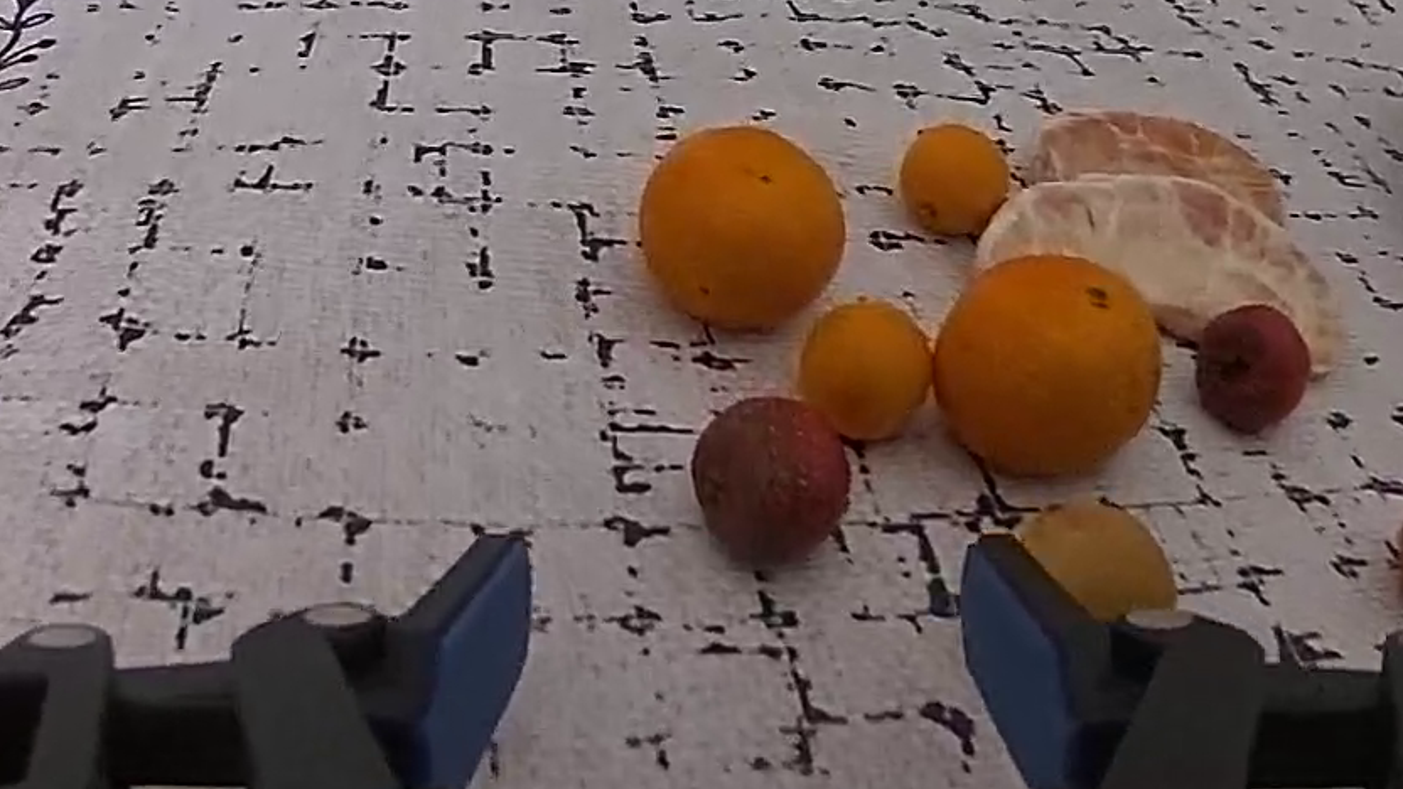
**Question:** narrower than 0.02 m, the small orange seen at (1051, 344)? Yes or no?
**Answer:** No.

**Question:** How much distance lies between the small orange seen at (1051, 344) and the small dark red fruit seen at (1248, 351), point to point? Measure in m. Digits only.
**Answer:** 0.056

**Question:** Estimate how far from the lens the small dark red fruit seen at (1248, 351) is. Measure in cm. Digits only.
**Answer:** 23.5

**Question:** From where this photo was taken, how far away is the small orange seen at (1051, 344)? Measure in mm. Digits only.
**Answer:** 206

